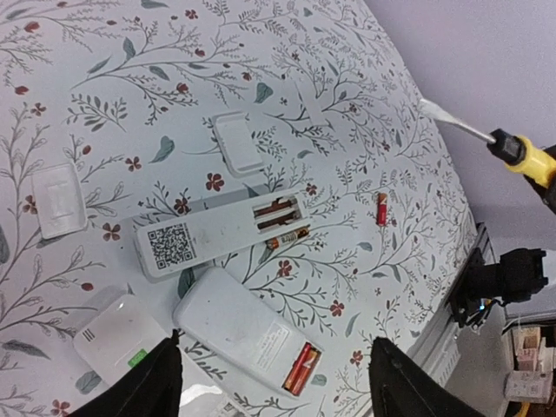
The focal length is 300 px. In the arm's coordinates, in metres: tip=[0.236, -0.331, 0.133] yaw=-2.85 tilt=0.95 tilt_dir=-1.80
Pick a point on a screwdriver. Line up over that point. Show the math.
Screwdriver: at (526, 160)
Spot straight below the gripper: (183, 328)
Gap right in the picture ~ 0.094 m
Gap up in the picture ~ 0.073 m
Picture right, in the arm's axes = (cos(yaw), sin(yaw)) = (cos(-2.85), sin(-2.85)) = (-0.958, -0.287)
Picture up, in the arm's axes = (-sin(yaw), cos(yaw)) = (0.287, -0.958)
Move = gap right * picture right + gap up * picture up = 0.094 * (-0.958, -0.287) + 0.073 * (0.287, -0.958) = (-0.069, -0.097) m
New position = tip + move = (0.236, -0.331) + (-0.069, -0.097) = (0.167, -0.428) m
Distance to move = sqrt((-0.069)**2 + (-0.097)**2) = 0.119 m
Lined up already (within 0.02 m)? 0.119 >= 0.02, so no
